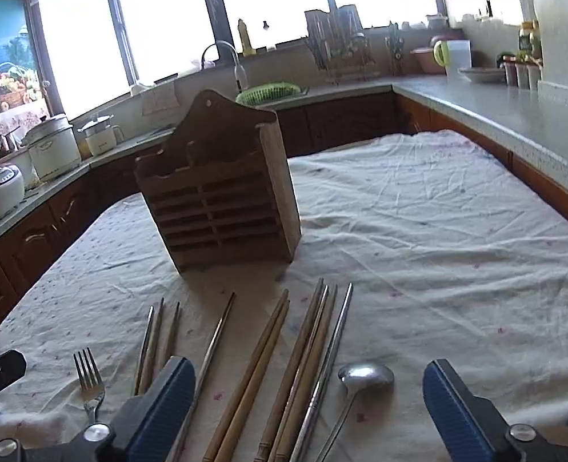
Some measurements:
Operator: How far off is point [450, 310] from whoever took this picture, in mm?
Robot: I'd say 243 millimetres.
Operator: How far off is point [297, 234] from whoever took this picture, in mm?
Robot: I'd say 390 millimetres.
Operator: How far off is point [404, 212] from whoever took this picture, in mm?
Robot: I'd say 398 millimetres.
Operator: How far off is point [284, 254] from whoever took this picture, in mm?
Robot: I'd say 365 millimetres.
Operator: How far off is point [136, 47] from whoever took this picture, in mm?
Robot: I'd say 1967 millimetres.
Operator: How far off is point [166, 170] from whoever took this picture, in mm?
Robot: I'd say 380 millimetres.
